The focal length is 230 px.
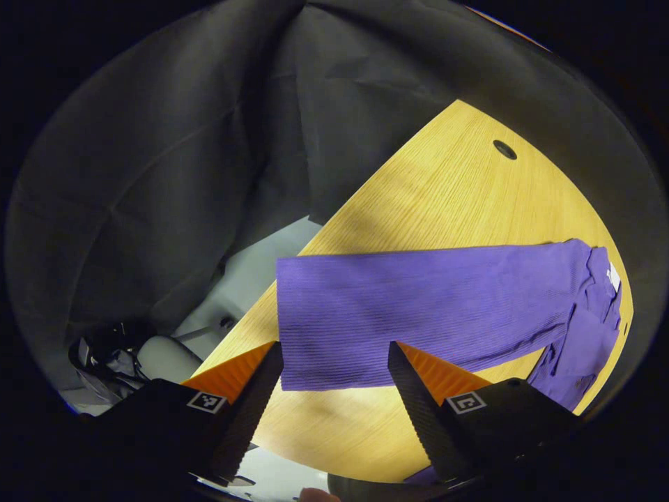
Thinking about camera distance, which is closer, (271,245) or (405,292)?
(405,292)

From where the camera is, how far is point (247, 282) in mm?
999

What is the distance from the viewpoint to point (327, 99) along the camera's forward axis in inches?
19.77

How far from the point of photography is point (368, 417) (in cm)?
16.1

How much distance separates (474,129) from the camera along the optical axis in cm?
31.7

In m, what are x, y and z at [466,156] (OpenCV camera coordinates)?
(0.216, -0.178, 0.289)

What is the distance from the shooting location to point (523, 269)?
222 mm

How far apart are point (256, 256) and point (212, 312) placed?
0.390 metres

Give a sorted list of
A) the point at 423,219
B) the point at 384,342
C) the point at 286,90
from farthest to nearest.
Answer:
the point at 286,90, the point at 423,219, the point at 384,342

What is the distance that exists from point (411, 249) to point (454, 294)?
0.239ft

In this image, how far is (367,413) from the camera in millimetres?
163

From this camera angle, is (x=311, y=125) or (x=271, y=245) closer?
(x=311, y=125)

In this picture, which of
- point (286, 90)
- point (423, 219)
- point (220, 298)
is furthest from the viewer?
point (220, 298)

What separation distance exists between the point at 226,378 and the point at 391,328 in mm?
156

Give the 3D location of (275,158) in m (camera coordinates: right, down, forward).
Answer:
(-0.193, -0.345, 0.657)

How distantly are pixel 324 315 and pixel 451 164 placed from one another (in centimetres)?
29.5

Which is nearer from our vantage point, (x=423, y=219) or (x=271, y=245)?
(x=423, y=219)

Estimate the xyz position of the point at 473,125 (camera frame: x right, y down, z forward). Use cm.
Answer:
(28.4, -29.4, 32.1)

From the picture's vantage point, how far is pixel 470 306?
0.203m

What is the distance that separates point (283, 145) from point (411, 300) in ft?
2.131

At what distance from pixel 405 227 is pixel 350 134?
0.497 metres

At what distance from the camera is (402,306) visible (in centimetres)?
20.2

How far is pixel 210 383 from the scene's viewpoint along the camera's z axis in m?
0.073
